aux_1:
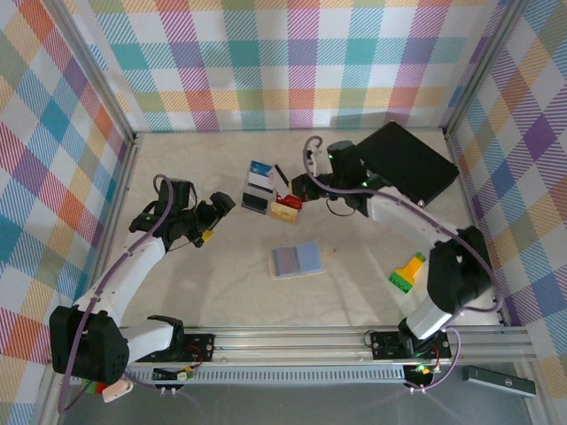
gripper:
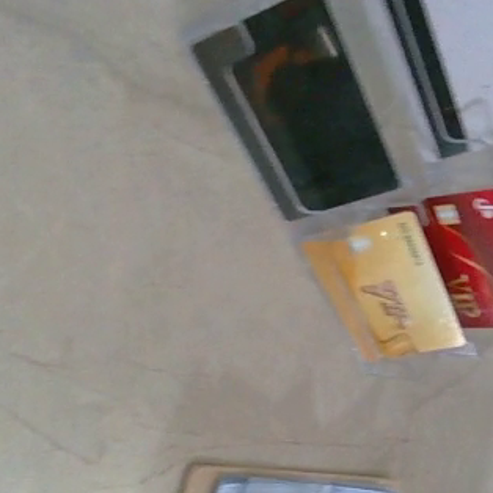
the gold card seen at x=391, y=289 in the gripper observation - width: 5.5cm
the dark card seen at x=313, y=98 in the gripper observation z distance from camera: 23.3cm
